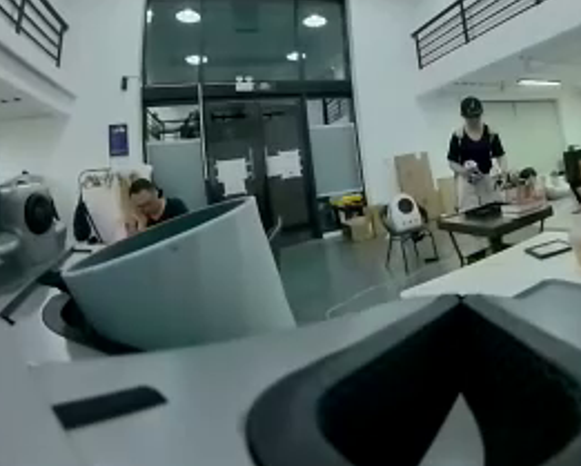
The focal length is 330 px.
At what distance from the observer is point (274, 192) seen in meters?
5.926

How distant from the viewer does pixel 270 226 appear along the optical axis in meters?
5.986

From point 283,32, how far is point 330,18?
0.937 m

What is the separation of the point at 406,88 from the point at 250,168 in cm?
311.7

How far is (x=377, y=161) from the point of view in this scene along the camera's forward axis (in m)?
5.754

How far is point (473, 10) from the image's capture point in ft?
12.436

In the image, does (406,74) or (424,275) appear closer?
(424,275)

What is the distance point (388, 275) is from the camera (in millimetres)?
3537

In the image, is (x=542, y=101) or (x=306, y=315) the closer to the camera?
(x=306, y=315)

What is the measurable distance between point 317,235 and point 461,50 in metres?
3.939

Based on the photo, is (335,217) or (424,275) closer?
(424,275)

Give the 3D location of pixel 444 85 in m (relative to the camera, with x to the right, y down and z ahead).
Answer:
(2.449, -2.459, 4.929)

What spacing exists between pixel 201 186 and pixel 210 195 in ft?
0.648

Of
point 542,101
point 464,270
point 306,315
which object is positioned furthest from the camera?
point 542,101

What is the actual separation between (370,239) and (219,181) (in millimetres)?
2584

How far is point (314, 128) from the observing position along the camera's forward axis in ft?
19.179

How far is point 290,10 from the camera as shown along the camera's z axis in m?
5.555

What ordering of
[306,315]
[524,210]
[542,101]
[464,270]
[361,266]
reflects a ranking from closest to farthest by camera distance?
[464,270] → [524,210] → [306,315] → [361,266] → [542,101]

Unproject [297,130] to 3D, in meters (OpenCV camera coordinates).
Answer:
(0.047, -1.714, 5.841)

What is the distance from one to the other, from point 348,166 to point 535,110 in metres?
3.835

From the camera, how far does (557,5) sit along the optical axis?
7.559ft

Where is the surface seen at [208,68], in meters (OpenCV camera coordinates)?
(-1.532, -2.593, 5.588)

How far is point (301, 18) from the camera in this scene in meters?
5.592
